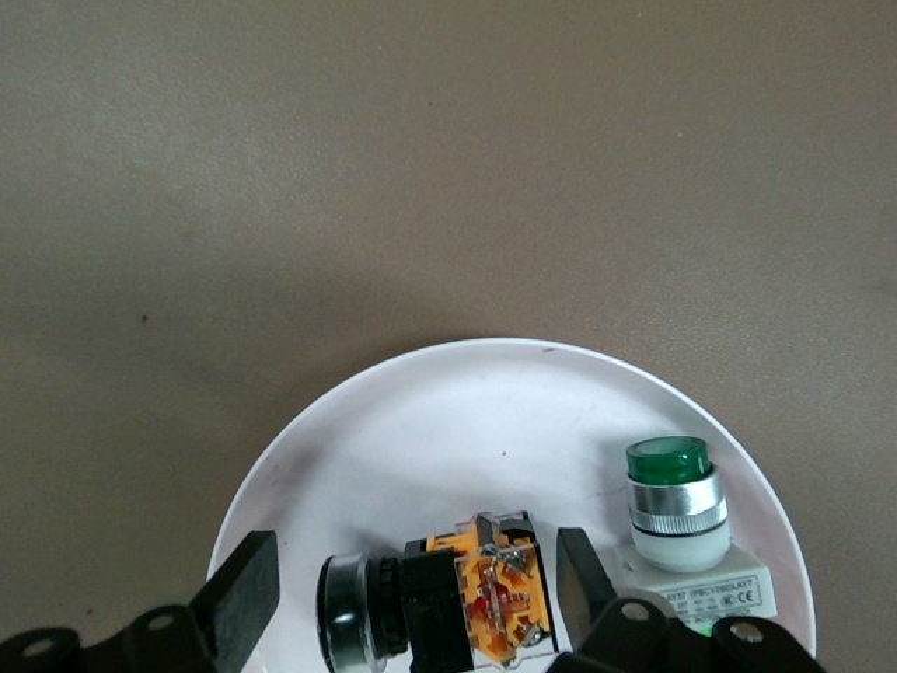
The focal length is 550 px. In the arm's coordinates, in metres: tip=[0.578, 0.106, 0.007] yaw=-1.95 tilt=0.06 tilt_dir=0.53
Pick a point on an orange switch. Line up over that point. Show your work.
Orange switch: at (470, 604)
Spot straight below the gripper: (418, 548)
Error right in the image: about 0.016 m
Error up in the image: about -0.010 m
Image right, in the arm's axes = (cos(yaw), sin(yaw)) = (cos(-1.95), sin(-1.95)) = (-0.370, -0.929)
Image up, in the arm's axes = (-sin(yaw), cos(yaw)) = (0.929, -0.370)
Move = error right * image right + error up * image up = 0.016 * (-0.370, -0.929) + (-0.010) * (0.929, -0.370) = (-0.015, -0.011) m
New position = tip + move = (0.578, 0.106) + (-0.015, -0.011) = (0.563, 0.095) m
Length of the move = sqrt((-0.015)^2 + (-0.011)^2) = 0.019 m
Lined up before moving (within 0.02 m)? 0.019 < 0.02, so yes
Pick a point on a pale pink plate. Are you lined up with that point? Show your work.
Pale pink plate: at (422, 422)
Spot straight below the gripper: (418, 548)
Error right in the image: about 0.000 m
Error up in the image: about 0.035 m
Image right, in the arm's axes = (cos(yaw), sin(yaw)) = (cos(-1.95), sin(-1.95)) = (-0.370, -0.929)
Image up, in the arm's axes = (-sin(yaw), cos(yaw)) = (0.929, -0.370)
Move = error right * image right + error up * image up = 0.000 * (-0.370, -0.929) + 0.035 * (0.929, -0.370) = (0.033, -0.013) m
New position = tip + move = (0.578, 0.106) + (0.033, -0.013) = (0.611, 0.093) m
Length of the move = sqrt(0.033^2 + (-0.013)^2) = 0.035 m
Lined up (within 0.02 m)? 0.035 >= 0.02, so no
